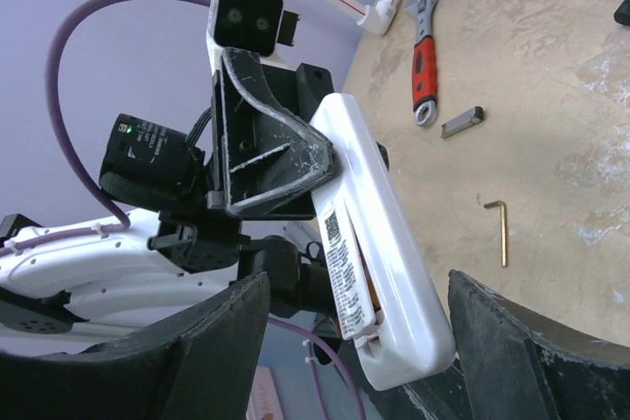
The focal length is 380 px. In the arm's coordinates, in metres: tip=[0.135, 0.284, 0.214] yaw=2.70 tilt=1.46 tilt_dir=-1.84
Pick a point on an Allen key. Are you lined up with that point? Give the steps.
Allen key: at (492, 205)
Spot straight below the gripper: (358, 282)
Gap right in the picture ≈ -0.063 m, ignoring height (the point only appears right of the landing spot because of the viewpoint)
Gap up in the picture ≈ 0.135 m
Picture right, in the arm's axes = (cos(yaw), sin(yaw)) = (cos(2.70), sin(2.70)) = (-0.904, 0.427)
Picture up, in the arm's axes = (-sin(yaw), cos(yaw)) = (-0.427, -0.904)
Move = gap right × picture right + gap up × picture up = -0.063 × (-0.904, 0.427) + 0.135 × (-0.427, -0.904) = (-0.001, -0.149) m
Target = tip + move = (0.135, 0.284) + (-0.001, -0.149) = (0.134, 0.135) m
Length of the move = √((-0.001)² + (-0.149)²) = 0.149 m
Lined up (within 0.02 m)? 0.149 ≥ 0.02, so no
